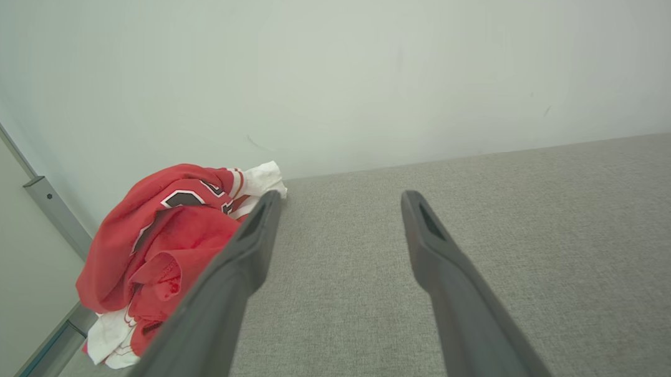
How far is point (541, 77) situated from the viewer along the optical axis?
0.49 m

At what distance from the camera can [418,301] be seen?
0.23m

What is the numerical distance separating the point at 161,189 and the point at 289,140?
0.35m

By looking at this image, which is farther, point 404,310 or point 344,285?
point 344,285

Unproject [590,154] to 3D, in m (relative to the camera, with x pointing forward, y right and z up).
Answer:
(0.368, 0.320, 0.043)

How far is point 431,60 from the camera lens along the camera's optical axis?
1.601 feet

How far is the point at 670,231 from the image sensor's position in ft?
0.78

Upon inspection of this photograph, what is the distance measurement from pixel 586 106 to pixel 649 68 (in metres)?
0.11

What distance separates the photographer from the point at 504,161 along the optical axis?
0.39 metres

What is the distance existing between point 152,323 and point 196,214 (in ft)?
0.30

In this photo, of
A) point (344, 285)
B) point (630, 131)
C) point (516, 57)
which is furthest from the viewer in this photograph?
point (630, 131)

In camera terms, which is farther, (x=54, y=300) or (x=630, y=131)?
(x=54, y=300)

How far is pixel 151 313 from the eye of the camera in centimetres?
24.8

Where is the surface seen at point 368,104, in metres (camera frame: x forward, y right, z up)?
(0.533, 0.057, 0.151)

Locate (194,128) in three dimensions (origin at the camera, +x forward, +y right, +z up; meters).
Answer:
(0.581, -0.278, 0.117)

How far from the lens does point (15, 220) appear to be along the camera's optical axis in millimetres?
581

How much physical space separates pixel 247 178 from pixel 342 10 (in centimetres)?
32.3

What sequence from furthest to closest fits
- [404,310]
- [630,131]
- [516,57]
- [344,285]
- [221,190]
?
[630,131] → [516,57] → [221,190] → [344,285] → [404,310]

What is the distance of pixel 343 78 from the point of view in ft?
1.68

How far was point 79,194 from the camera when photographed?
68.8 centimetres

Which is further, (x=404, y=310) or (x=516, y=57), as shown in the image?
(x=516, y=57)

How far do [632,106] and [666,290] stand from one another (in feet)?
1.56

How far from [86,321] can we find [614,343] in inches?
38.45
